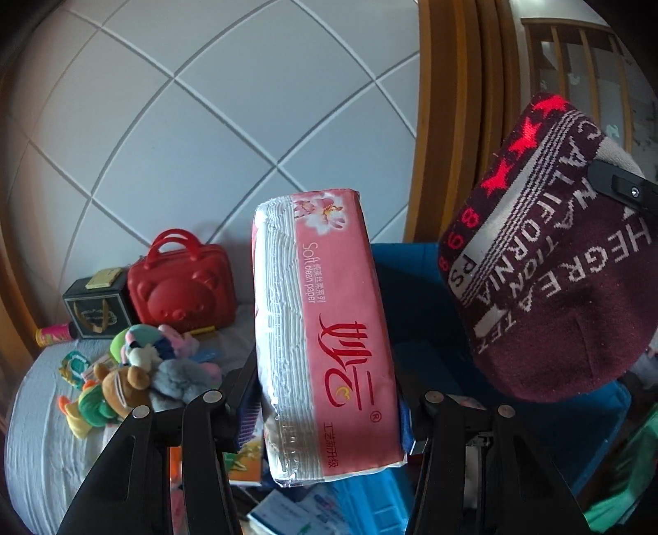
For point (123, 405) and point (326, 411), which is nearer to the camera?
point (326, 411)

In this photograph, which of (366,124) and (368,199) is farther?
(368,199)

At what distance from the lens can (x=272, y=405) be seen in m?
0.077

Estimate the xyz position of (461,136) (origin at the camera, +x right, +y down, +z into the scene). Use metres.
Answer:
(0.438, -0.462, 0.627)

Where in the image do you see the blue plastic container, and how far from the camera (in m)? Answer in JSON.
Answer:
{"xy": [415, 288], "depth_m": 0.612}

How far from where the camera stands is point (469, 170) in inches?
27.20

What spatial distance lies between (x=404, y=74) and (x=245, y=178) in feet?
2.083

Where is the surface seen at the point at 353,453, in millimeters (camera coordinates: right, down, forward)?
(10, 57, 70)

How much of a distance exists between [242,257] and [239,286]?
0.341 ft

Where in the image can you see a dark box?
(97,305)

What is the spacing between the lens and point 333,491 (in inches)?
12.97

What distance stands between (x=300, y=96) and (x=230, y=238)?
474mm

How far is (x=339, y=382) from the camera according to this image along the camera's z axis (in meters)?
0.078

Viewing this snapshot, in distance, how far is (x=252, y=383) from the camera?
0.081 meters

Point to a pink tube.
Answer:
(54, 333)

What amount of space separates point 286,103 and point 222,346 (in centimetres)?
69.6

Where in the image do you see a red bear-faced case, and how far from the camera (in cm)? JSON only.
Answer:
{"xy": [181, 284], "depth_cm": 56.6}

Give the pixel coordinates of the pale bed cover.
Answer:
[45, 412]

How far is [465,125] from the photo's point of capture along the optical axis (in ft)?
1.969

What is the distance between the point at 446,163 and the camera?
700 millimetres

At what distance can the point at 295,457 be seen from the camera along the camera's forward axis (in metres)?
0.070

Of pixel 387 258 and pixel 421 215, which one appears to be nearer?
pixel 387 258
